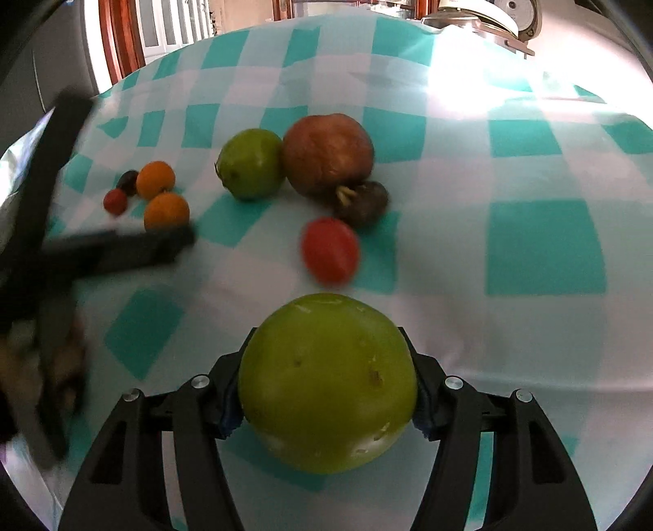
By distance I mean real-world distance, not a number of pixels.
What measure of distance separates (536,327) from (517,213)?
6.0 cm

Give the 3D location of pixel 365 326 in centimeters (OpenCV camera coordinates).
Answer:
(1.2, 1.7, 7.7)

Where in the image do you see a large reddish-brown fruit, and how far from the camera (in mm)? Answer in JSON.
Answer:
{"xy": [327, 154], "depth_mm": 148}

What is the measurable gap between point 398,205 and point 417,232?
29 millimetres

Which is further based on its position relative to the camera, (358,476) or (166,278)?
(166,278)

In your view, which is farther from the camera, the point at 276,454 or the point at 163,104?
the point at 163,104

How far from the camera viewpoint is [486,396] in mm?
68

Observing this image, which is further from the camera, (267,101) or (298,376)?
(267,101)

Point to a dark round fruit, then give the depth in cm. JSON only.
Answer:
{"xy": [363, 203], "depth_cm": 15.3}

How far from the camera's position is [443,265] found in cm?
11.8

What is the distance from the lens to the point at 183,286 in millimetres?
152

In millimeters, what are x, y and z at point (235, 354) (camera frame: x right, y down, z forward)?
(-37, 33, 90)

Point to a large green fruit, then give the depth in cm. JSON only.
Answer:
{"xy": [327, 382], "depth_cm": 6.5}

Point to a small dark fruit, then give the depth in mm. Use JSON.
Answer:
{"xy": [129, 182], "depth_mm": 220}

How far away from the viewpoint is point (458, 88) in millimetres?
158

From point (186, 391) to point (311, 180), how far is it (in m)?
0.139

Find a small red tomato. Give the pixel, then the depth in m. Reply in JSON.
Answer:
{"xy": [331, 250], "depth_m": 0.133}

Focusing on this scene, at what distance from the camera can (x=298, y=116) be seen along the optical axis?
20.7 cm

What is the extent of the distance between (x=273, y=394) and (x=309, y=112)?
0.231 m

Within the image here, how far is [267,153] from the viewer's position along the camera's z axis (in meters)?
0.171

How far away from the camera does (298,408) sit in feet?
0.207

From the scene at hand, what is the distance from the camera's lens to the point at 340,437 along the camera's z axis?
6.2 centimetres
